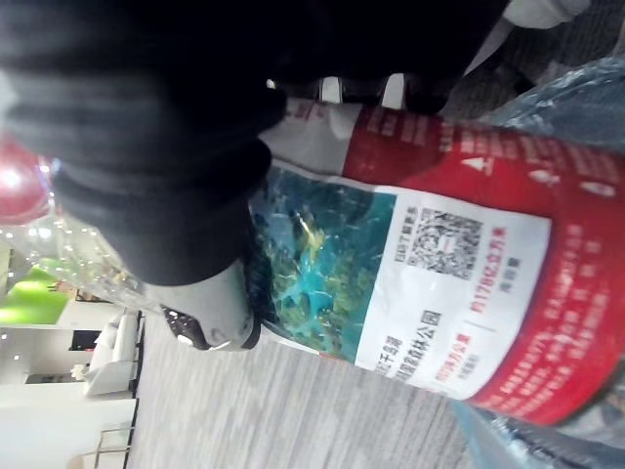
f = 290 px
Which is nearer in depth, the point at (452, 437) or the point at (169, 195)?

The point at (169, 195).

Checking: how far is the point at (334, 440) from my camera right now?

0.634 m.

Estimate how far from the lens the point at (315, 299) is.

0.078 m.

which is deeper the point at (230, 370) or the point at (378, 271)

The point at (230, 370).

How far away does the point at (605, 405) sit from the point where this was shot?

0.070 m.

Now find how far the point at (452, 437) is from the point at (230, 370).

1.034 m.

